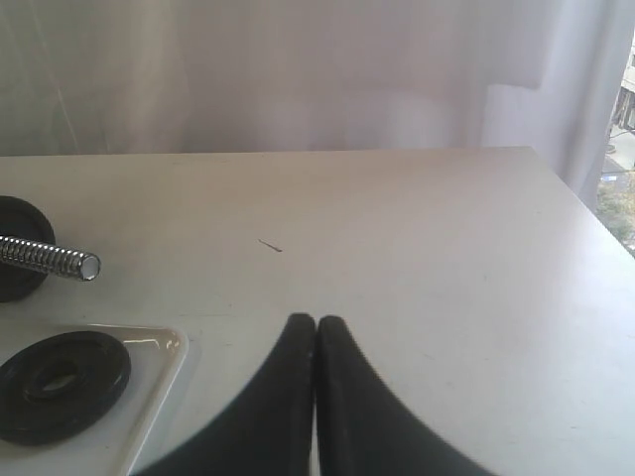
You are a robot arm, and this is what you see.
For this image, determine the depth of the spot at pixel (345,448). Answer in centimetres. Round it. roughly 6 centimetres
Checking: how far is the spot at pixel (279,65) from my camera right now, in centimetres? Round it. roughly 67 centimetres
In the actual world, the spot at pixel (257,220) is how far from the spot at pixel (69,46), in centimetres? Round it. roughly 39 centimetres
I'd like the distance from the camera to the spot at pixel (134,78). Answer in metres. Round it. roughly 0.69 metres
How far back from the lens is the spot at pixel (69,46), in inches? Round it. roughly 26 inches
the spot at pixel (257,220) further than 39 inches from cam no
